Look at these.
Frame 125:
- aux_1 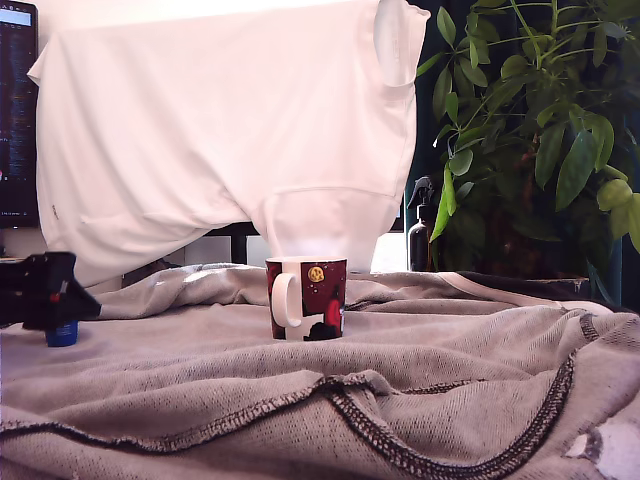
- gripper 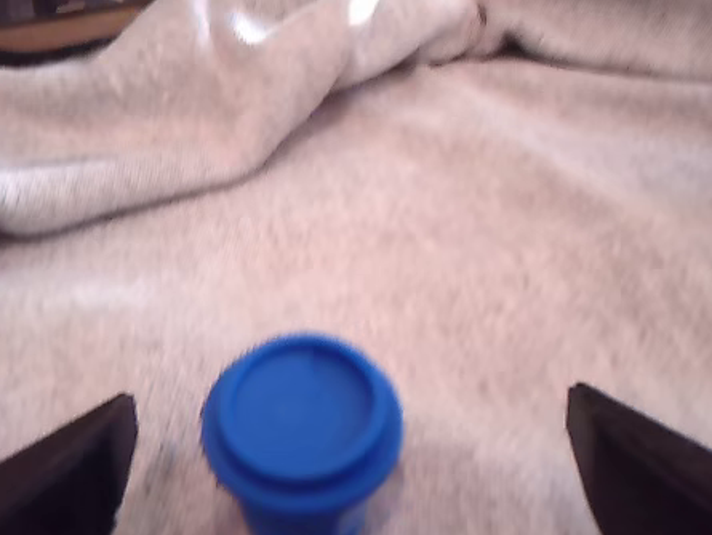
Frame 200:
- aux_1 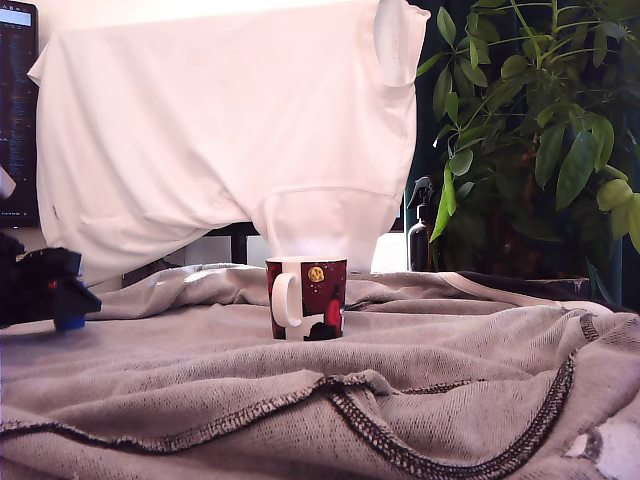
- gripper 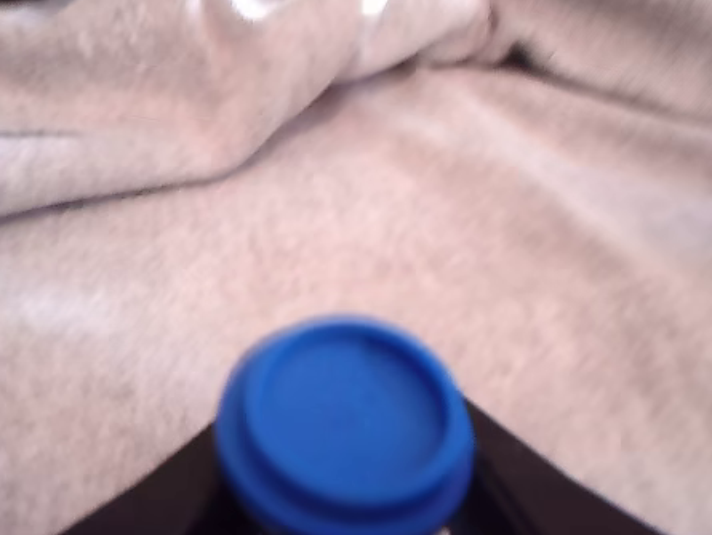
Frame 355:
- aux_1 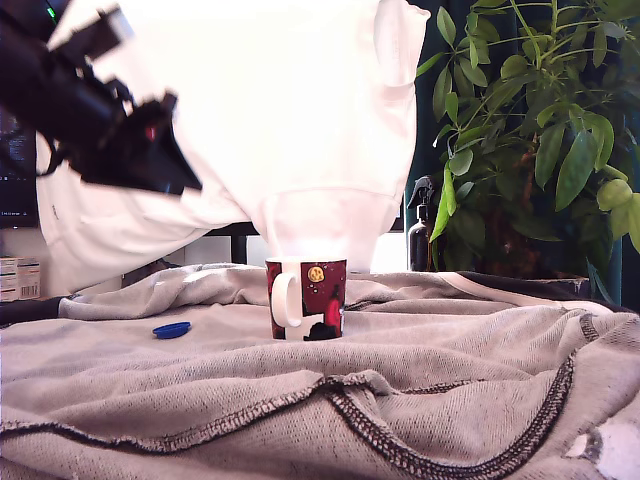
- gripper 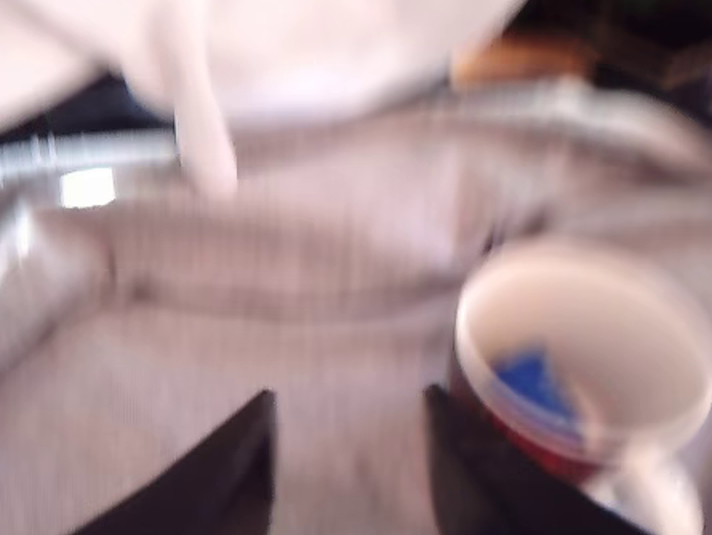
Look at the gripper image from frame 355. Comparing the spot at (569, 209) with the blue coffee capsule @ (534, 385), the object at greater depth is the spot at (569, 209).
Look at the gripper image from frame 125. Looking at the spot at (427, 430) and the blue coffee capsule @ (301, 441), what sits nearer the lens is the blue coffee capsule @ (301, 441).
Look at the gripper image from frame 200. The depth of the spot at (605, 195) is 254 mm.
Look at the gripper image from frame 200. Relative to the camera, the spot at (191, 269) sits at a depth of 196 mm.
